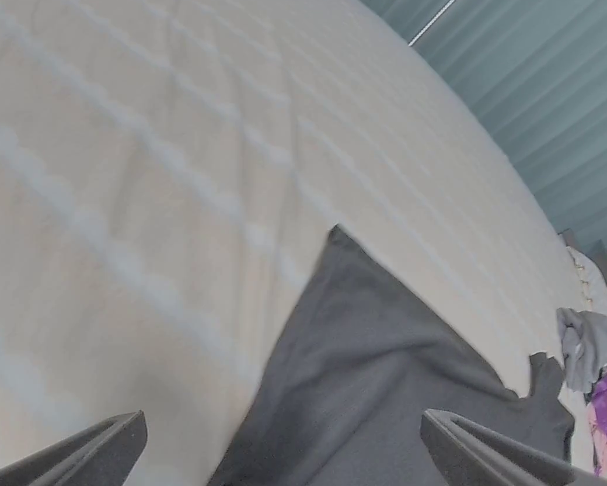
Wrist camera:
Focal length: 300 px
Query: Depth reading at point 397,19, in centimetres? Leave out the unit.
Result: 121.6
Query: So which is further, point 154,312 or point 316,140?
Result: point 316,140
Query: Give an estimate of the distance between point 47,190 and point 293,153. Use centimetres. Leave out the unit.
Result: 19.8
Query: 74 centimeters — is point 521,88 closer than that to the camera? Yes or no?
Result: No
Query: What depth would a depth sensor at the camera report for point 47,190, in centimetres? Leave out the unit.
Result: 13.8
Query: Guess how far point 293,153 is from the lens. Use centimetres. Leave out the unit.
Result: 27.3
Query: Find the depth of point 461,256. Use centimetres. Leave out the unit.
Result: 38.3
